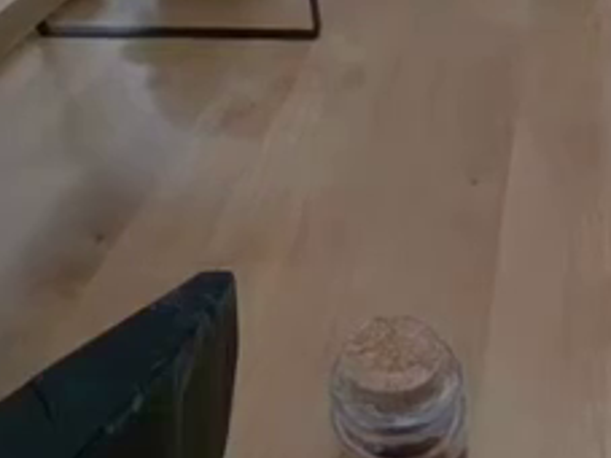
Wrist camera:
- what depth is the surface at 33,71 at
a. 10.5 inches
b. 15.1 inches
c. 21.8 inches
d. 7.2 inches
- c
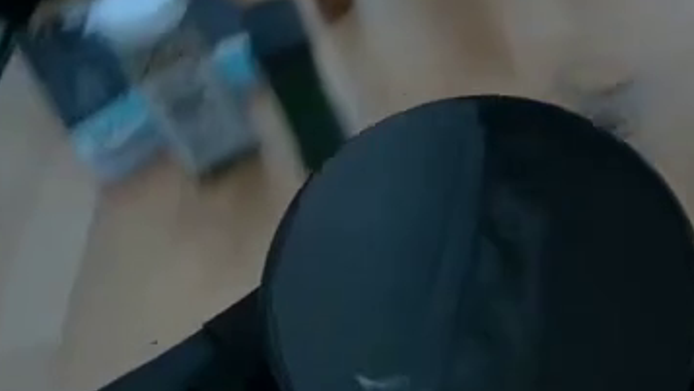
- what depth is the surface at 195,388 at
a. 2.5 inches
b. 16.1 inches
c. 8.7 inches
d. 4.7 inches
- a
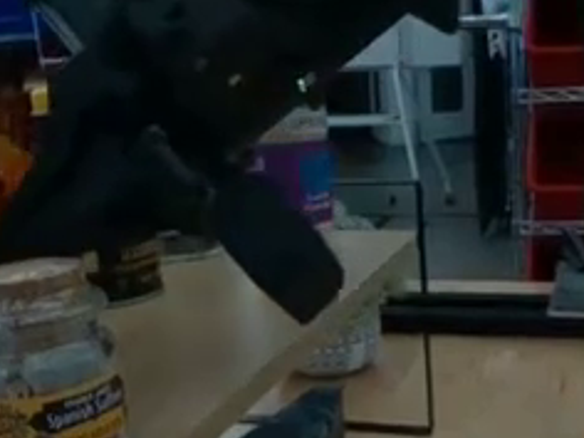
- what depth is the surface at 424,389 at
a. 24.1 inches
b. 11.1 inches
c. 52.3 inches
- a
